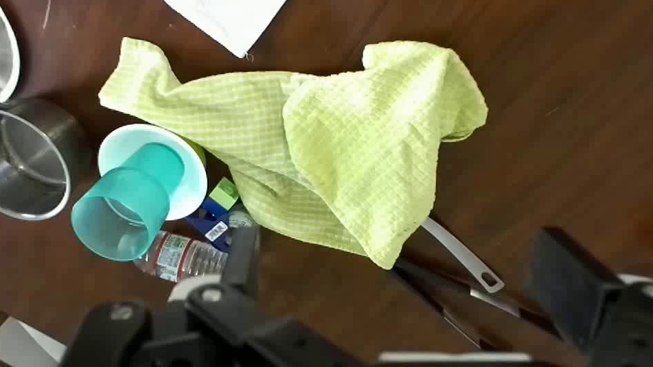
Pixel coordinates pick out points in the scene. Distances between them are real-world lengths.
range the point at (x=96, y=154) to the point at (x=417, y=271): 18 in.
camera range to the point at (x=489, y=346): 30 in.
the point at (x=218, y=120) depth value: 23 in.
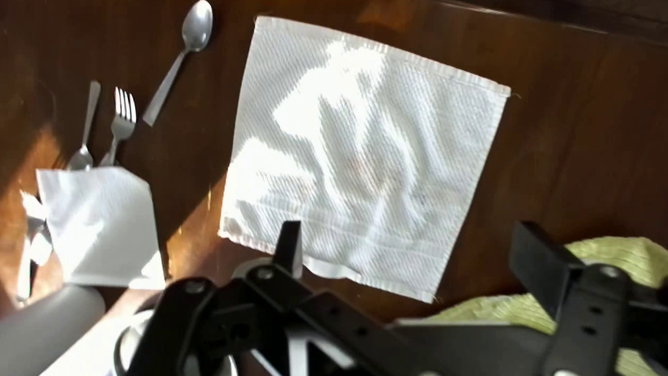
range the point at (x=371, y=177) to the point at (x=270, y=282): 14 in.
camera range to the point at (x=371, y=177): 18 in.
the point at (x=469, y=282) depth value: 19 in.
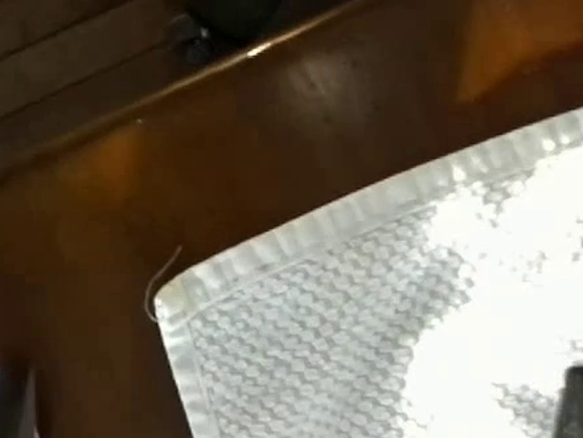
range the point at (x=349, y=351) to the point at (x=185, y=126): 3 in.
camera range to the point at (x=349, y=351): 12 in.
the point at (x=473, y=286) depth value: 12 in.
